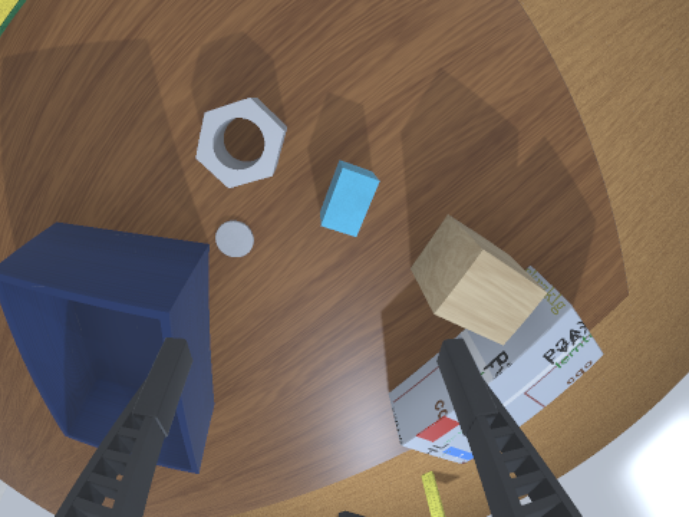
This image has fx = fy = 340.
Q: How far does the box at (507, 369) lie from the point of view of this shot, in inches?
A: 7.3 inches.
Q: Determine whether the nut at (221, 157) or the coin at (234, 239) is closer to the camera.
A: The nut.
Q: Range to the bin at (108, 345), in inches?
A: 8.4 inches.
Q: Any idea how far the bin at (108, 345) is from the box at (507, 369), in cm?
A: 28.7 centimetres.
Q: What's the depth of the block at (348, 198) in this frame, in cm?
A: 16.1 centimetres.
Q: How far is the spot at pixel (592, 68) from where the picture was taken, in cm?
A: 96.6 centimetres.
